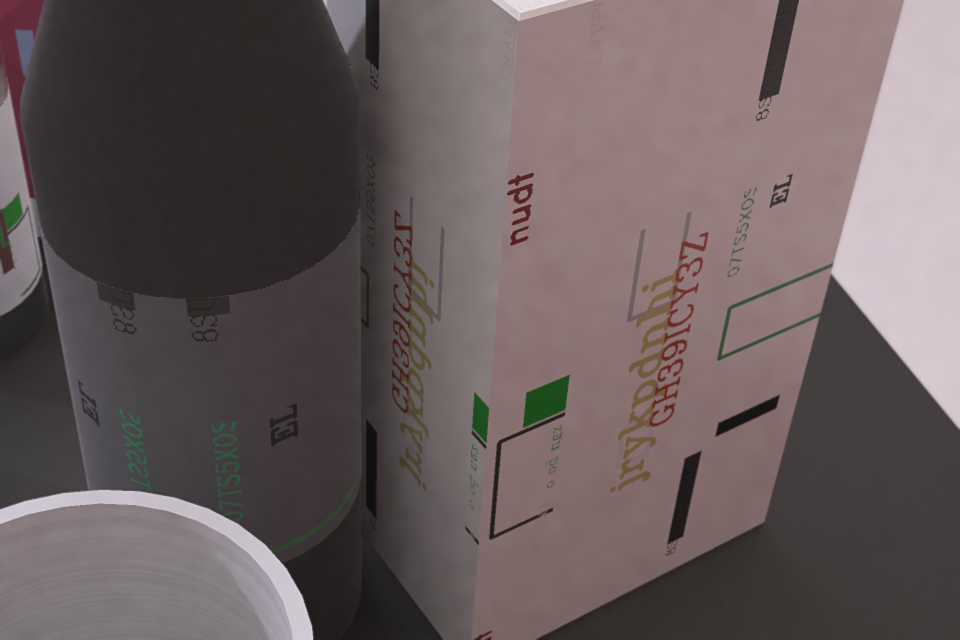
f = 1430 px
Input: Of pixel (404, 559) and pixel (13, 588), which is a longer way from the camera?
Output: pixel (404, 559)
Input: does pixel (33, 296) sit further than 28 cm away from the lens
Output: yes
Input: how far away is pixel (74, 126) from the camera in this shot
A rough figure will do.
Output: 23 cm
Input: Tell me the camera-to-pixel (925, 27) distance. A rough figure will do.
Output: 256 cm
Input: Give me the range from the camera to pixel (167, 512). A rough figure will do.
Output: 23 cm
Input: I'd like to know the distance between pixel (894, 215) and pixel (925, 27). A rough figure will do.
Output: 61 cm
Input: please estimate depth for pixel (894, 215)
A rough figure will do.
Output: 211 cm
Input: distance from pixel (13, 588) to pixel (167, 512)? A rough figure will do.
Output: 3 cm
